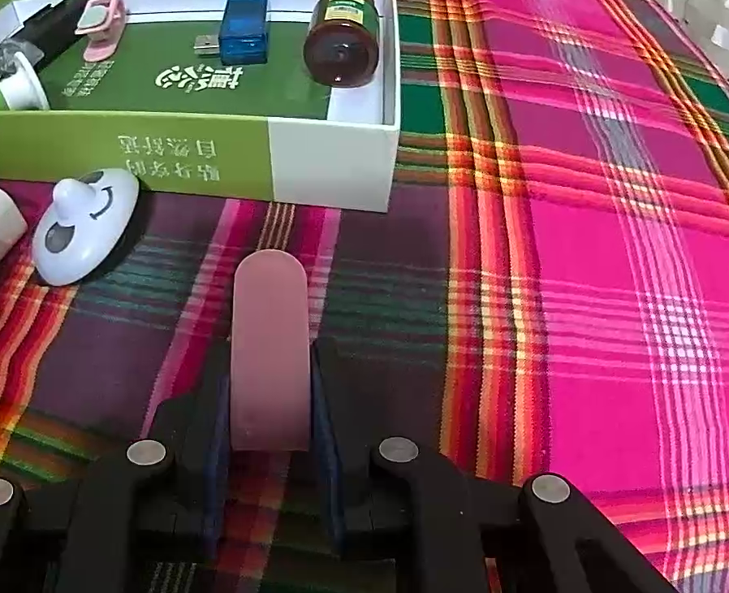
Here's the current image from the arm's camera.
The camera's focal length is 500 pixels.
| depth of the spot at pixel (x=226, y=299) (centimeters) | 14.0 |
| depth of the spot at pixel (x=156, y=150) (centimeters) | 14.0 |
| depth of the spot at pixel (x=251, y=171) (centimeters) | 14.7 |
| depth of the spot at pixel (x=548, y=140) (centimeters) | 19.1 |
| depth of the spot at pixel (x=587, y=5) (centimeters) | 28.9 |
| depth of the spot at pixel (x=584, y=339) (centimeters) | 14.2 |
